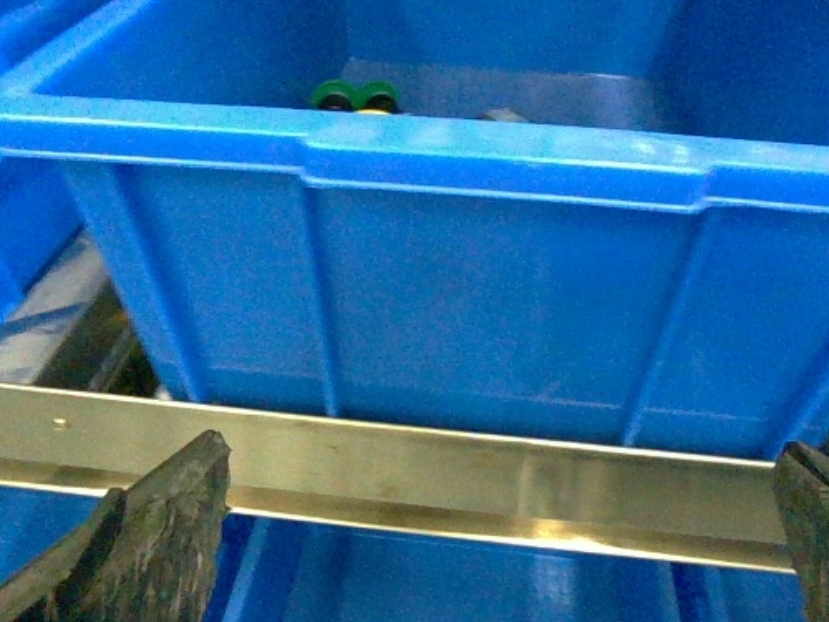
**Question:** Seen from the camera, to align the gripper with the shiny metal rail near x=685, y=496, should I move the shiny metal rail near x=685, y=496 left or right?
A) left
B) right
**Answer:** A) left

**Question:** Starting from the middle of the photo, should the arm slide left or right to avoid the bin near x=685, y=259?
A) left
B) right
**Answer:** A) left

